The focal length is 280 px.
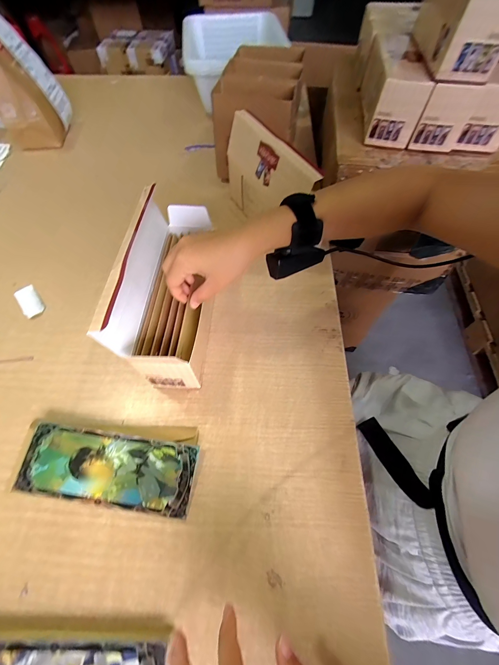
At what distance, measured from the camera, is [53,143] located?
677mm

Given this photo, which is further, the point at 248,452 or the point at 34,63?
the point at 34,63

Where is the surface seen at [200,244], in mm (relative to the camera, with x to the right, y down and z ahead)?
(-53, -95, 295)

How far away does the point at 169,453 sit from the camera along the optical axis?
13.15 inches

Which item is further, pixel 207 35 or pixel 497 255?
pixel 207 35

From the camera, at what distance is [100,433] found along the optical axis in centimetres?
34.2

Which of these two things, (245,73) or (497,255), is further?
(245,73)

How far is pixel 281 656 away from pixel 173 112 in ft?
3.646

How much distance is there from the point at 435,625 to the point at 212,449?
35.7 cm

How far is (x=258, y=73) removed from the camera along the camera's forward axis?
0.517 meters

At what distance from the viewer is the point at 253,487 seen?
327 millimetres

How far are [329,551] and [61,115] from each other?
103.4 centimetres

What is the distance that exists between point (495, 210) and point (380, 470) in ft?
1.182

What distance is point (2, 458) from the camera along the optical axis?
340 millimetres

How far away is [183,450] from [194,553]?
0.103 m

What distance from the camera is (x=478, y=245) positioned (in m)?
0.270

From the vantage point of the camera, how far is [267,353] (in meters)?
0.415

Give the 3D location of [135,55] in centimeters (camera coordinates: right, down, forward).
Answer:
(-71.5, -174.2, 172.9)

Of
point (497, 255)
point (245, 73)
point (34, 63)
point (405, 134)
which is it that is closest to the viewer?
point (497, 255)

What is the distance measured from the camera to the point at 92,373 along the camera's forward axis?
0.398 meters

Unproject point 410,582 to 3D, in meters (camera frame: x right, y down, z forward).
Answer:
(0.211, 0.327, 0.360)

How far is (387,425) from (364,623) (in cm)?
25.0

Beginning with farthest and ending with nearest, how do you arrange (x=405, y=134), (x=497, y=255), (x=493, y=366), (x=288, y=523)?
(x=493, y=366) > (x=405, y=134) > (x=288, y=523) > (x=497, y=255)
